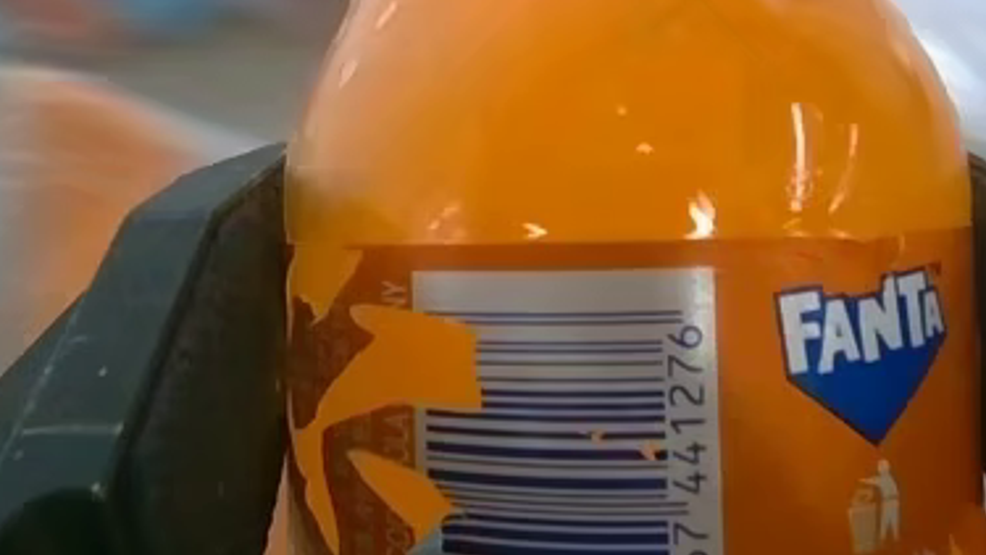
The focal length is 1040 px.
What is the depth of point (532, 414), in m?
0.070
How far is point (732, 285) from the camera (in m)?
0.070
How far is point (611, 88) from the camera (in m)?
0.076
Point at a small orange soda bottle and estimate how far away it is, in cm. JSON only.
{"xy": [637, 485], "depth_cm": 6.9}
